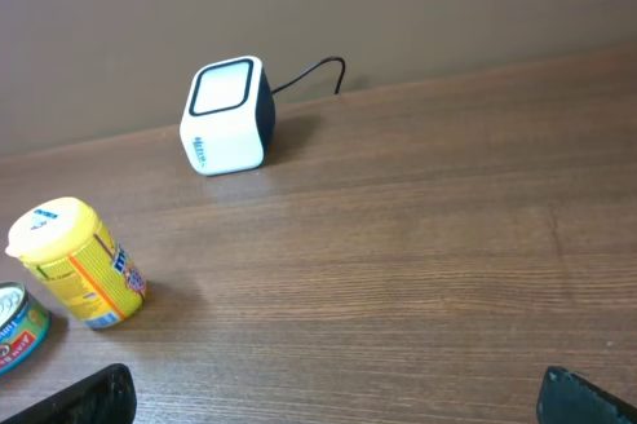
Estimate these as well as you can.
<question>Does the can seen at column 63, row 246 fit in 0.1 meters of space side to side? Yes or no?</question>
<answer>yes</answer>
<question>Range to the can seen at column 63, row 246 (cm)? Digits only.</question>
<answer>27.6</answer>
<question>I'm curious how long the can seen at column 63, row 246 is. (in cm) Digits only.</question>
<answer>10.2</answer>
